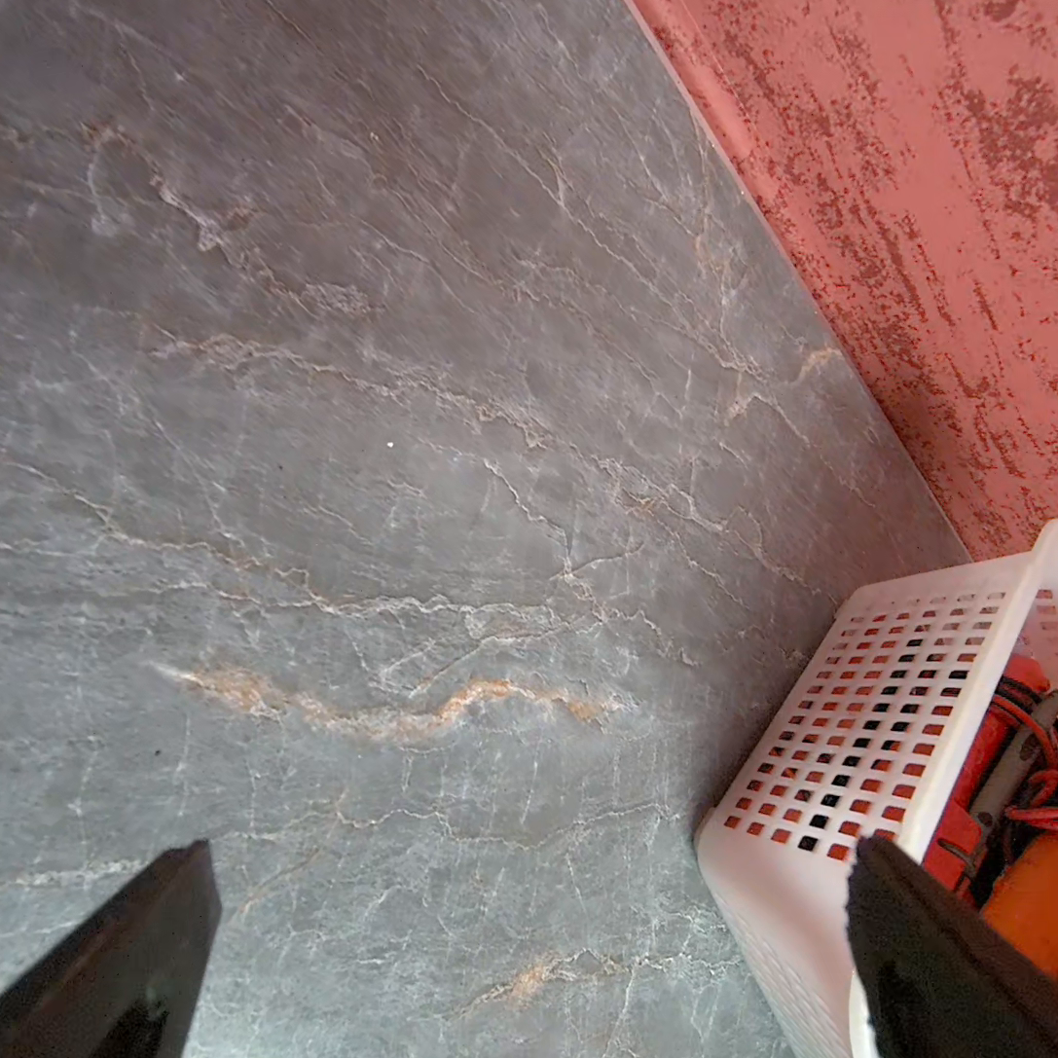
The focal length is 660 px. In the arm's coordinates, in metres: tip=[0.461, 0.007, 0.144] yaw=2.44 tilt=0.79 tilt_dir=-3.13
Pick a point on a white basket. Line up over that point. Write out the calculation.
White basket: at (874, 729)
Going straight down, the gripper lands at: (266, 688)
Offset right in the picture ≈ 0.245 m
Offset up in the picture ≈ -0.043 m
Picture right, in the arm's axes = (cos(yaw), sin(yaw)) = (cos(2.44), sin(2.44)) = (-0.764, 0.645)
Picture up, in the arm's axes = (-sin(yaw), cos(yaw)) = (-0.645, -0.764)
Move = offset right × picture right + offset up × picture up = 0.245 × (-0.764, 0.645) + (-0.043) × (-0.645, -0.764) = (-0.159, 0.191) m
New position = tip + move = (0.461, 0.007) + (-0.159, 0.191) = (0.302, 0.198) m
Length of the move = √((-0.159)² + 0.191²) = 0.249 m
Lined up before moving (within 0.02 m)? 0.249 ≥ 0.02, so no
